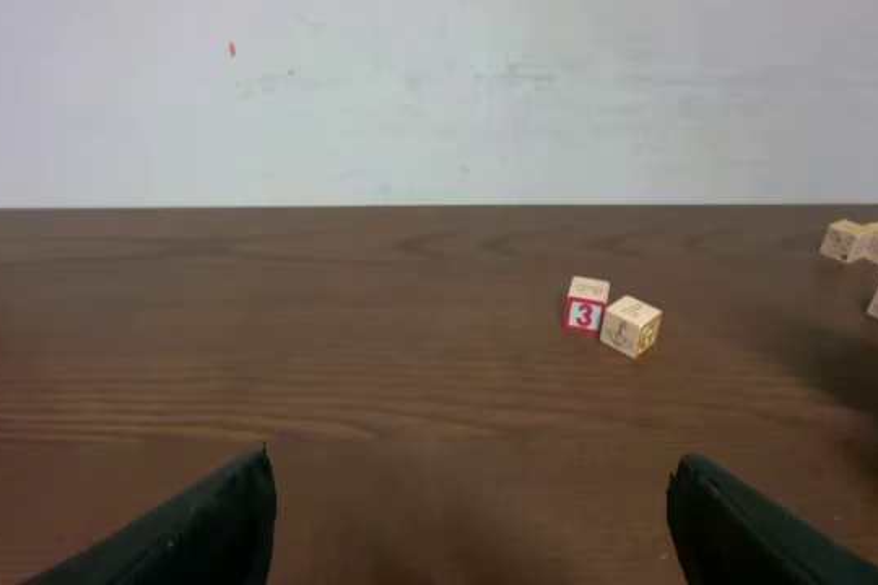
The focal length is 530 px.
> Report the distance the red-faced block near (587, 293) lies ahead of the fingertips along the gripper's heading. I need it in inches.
11.4
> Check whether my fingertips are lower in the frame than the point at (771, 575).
no
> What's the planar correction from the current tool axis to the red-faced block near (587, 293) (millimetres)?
right: 86; down: 104
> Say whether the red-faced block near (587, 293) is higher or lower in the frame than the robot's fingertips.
higher
